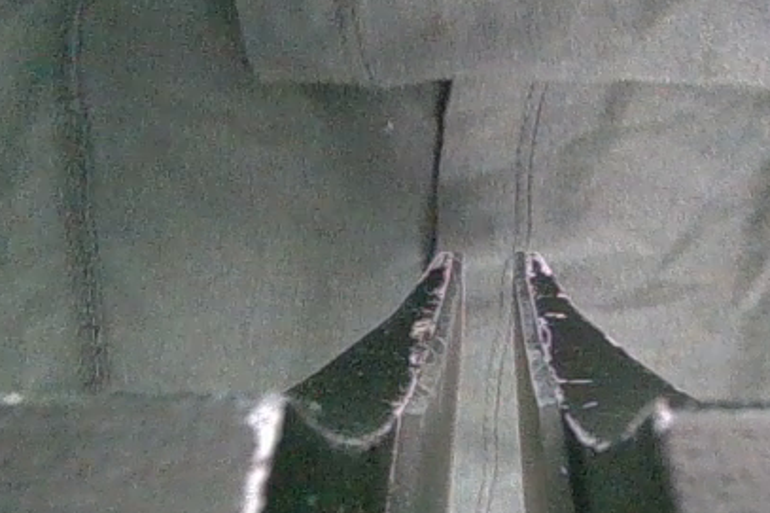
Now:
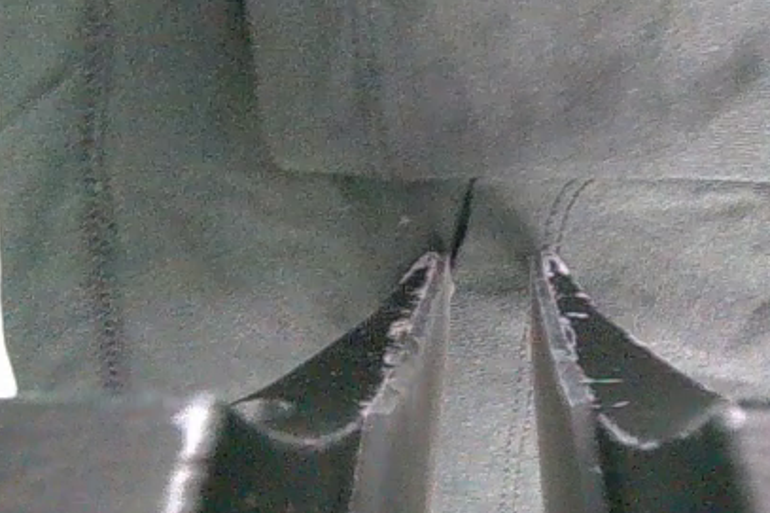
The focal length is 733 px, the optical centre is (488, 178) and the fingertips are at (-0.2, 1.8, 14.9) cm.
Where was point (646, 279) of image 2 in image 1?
[602, 181]
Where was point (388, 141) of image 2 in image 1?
[365, 51]
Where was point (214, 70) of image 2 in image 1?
out of view
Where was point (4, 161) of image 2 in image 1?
out of view
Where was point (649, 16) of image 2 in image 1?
out of view
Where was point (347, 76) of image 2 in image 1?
out of view
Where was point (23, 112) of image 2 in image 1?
out of view
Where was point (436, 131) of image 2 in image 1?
[409, 39]
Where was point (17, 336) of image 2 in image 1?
out of view
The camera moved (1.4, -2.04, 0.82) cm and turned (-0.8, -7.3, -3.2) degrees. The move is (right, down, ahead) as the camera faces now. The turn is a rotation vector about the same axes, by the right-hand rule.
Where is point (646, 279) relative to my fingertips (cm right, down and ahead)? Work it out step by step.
In image 1: (602, 181)
Lens distortion: small
Corrected for the turn = (602, 181) rotated by (0.8, 7.3, 3.2) degrees = (700, 180)
Parallax in y = 180 - 279 = -99 px
Pixels from centre = 180 - 178 = 2 px
Depth = (focal length * move down - pixels from centre * move ahead) / parallax = (733 * (-2.04) - 2 * 0.82) / (-99) = (-1495.32 - 1.64) / (-99) = -1496.96 / (-99) = 15.1 cm
Right of the camera = (x - centre x) * depth / focal length = (646 - 488) * 15.1 / 733 = 3.3 cm
Down from the camera = (y - centre y) * depth / focal length = (279 - 178) * 15.1 / 733 = 2.1 cm
Offset = (right, down, depth) - fingertips = (3.3, 2.1, 15.1) - (-0.2, 1.8, 14.9) = (3.5, 0.3, 0.2) cm
Between the fingers? maybe
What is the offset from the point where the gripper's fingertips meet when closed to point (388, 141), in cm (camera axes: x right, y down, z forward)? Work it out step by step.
In image 1: (365, 51)
Lens distortion: small
Corrected for the turn = (365, 51) rotated by (0.8, 7.3, 3.2) degrees = (467, 38)
Parallax in y = 38 - 141 = -103 px
Pixels from centre = 38 - 178 = -140 px
Depth = (focal length * move down - pixels from centre * move ahead) / parallax = (733 * (-2.04) - (-140) * 0.82) / (-103) = (-1495.32 - (-114.8)) / (-103) = -1380.52 / (-103) = 13.4 cm
Right of the camera = (x - centre x) * depth / focal length = (388 - 488) * 13.4 / 733 = -1.8 cm
Down from the camera = (y - centre y) * depth / focal length = (141 - 178) * 13.4 / 733 = -0.7 cm
Offset = (right, down, depth) - fingertips = (-1.8, -0.7, 13.4) - (-0.2, 1.8, 14.9) = (-1.6, -2.5, -1.5) cm
Between the fingers? no
